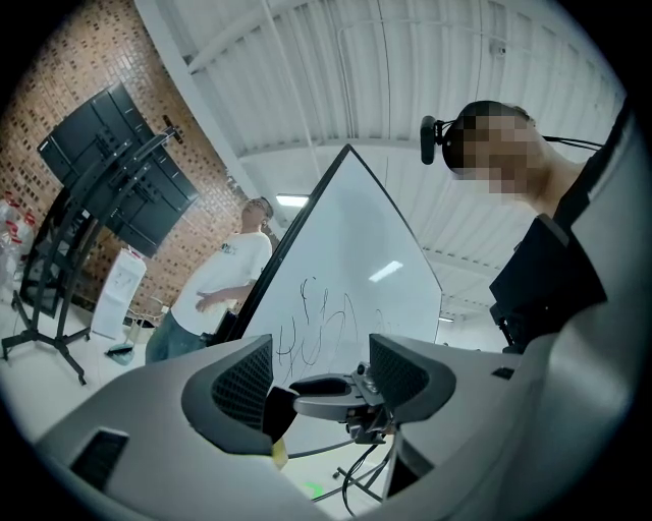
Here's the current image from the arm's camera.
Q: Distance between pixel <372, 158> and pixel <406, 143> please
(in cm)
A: Around 42.9 cm, point to point.
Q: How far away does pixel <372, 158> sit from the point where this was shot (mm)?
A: Somewhere near 1511 mm.
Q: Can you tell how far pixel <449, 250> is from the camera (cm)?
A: Around 219.7 cm.
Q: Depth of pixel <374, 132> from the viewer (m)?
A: I'd estimate 1.257 m.
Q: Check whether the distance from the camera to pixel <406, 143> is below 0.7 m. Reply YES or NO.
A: NO.
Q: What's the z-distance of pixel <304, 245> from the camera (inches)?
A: It's 11.9 in away.
